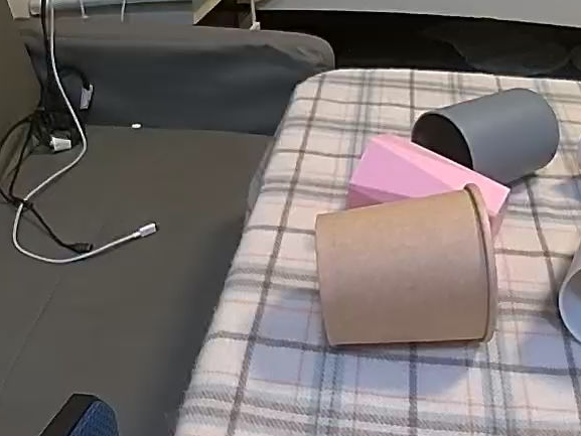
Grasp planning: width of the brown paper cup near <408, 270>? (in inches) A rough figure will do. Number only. 3
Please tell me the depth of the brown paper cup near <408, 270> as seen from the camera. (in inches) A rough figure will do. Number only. 12
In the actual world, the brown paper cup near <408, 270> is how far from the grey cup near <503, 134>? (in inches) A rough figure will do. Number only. 7
